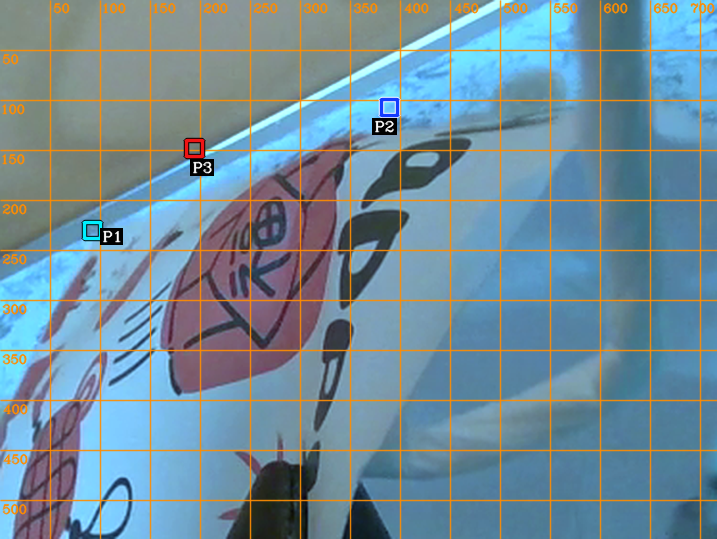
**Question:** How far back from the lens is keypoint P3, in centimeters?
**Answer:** 50.6cm.

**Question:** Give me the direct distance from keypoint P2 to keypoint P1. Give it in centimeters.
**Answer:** 21.2cm.

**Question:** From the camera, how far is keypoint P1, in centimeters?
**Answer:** 48.6cm.

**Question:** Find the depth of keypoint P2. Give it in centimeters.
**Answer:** 44.8cm.

